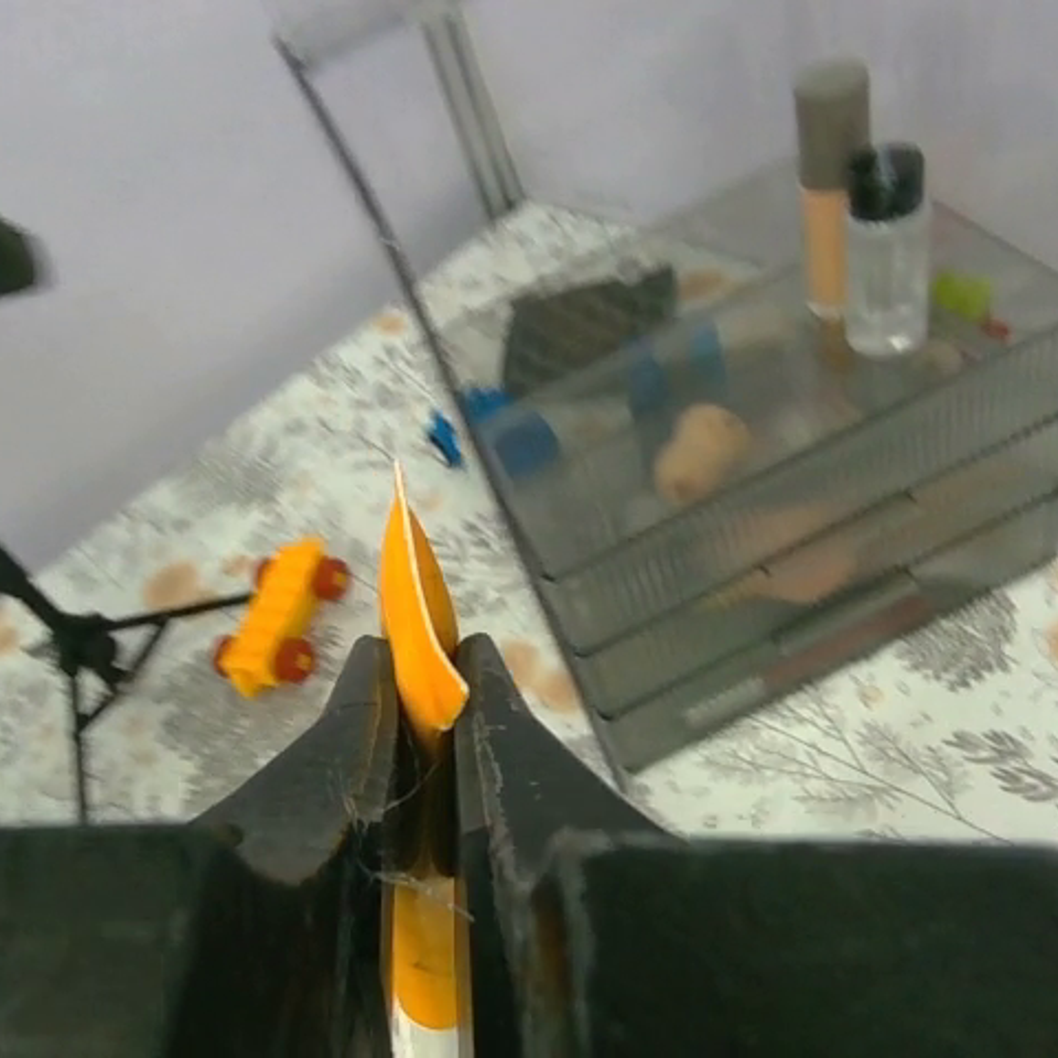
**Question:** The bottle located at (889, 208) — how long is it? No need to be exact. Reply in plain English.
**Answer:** The longest side of the bottle located at (889, 208) is approximately 0.09 m.

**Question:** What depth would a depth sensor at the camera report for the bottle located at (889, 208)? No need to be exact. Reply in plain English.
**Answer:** The camera is separated from the bottle located at (889, 208) by 0.39 m.

